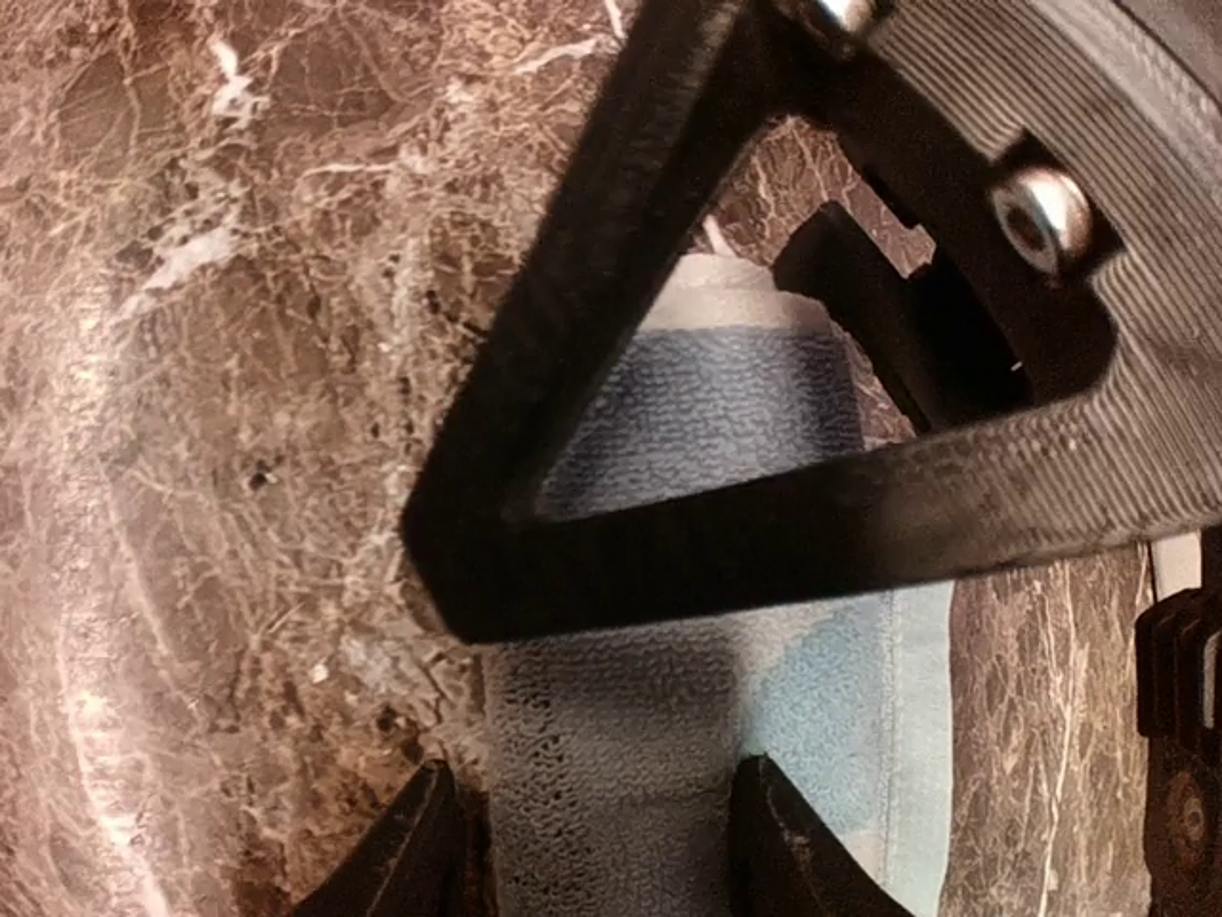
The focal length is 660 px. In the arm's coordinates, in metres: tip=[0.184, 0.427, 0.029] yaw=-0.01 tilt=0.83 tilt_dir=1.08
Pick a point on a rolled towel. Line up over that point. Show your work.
Rolled towel: pixel (659, 430)
Spot straight below the gripper: (595, 792)
Gap right in the picture ≈ 0.003 m
Gap up in the picture ≈ 0.056 m
Picture right, in the arm's axes = (cos(yaw), sin(yaw)) = (cos(-0.01), sin(-0.01)) = (1.000, -0.010)
Picture up, in the arm's axes = (-sin(yaw), cos(yaw)) = (0.010, 1.000)
Move = gap right × picture right + gap up × picture up = 0.003 × (1.000, -0.010) + 0.056 × (0.010, 1.000) = (0.004, 0.056) m
New position = tip + move = (0.184, 0.427) + (0.004, 0.056) = (0.188, 0.483) m
Length of the move = √(0.004² + 0.056²) = 0.056 m
Lined up to begin with (within 0.02 m)? 0.056 ≥ 0.02, so no
